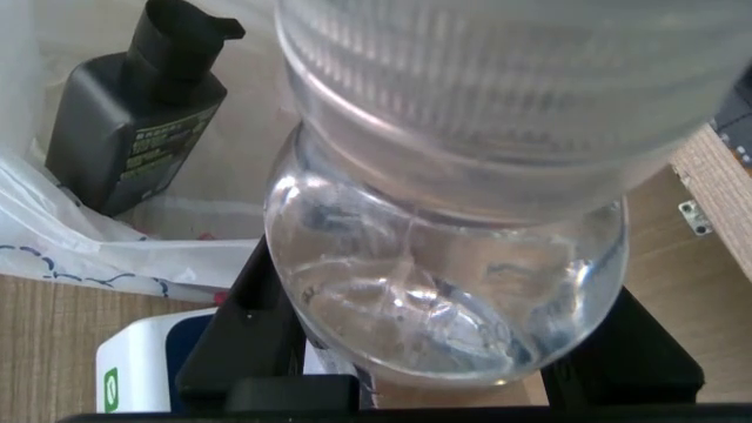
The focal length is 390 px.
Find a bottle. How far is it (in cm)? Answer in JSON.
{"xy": [145, 94], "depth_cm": 16.3}
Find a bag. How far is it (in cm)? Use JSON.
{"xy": [170, 250], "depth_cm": 17.4}
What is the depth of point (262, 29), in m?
0.298
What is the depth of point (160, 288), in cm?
20.0
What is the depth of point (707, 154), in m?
0.212
